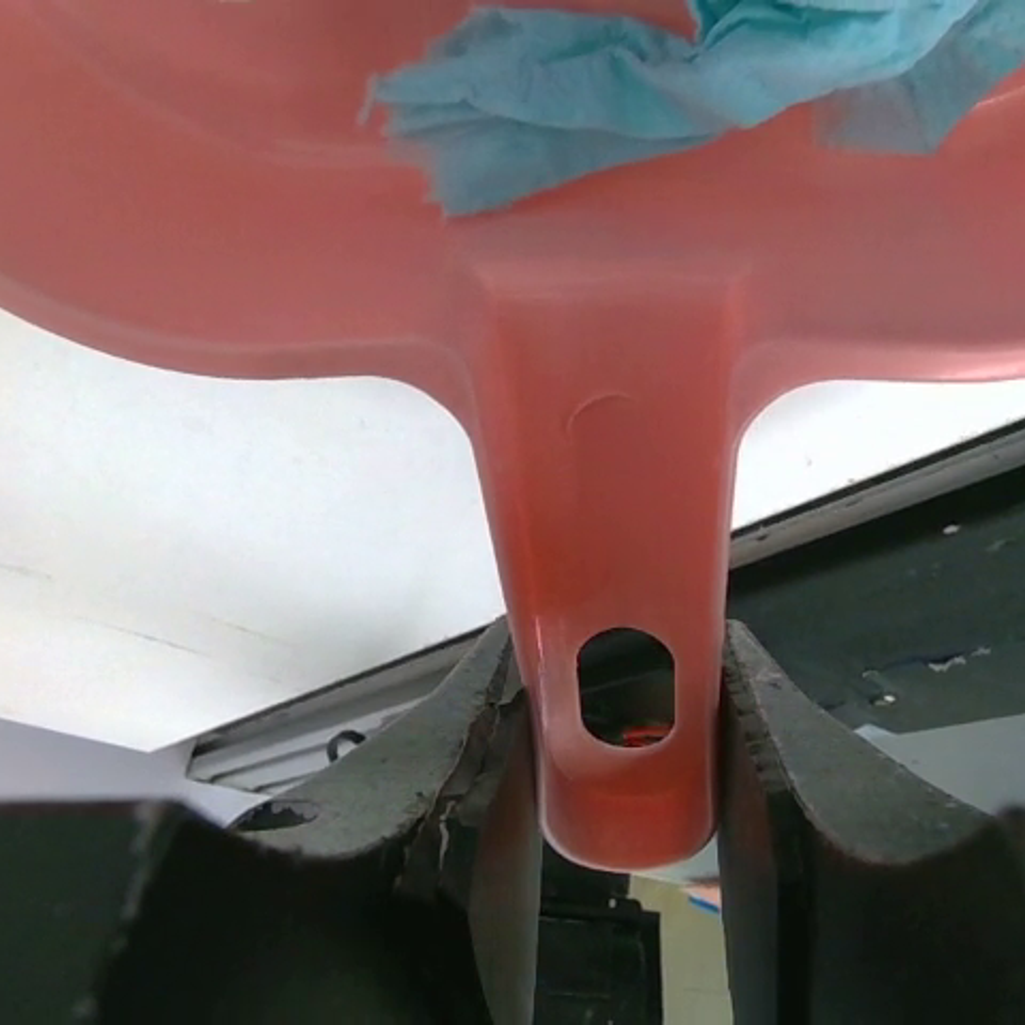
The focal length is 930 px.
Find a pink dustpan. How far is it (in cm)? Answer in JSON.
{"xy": [761, 267], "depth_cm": 9.5}
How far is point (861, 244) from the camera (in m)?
0.10
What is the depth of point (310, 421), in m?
0.19
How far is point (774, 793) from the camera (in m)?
0.08
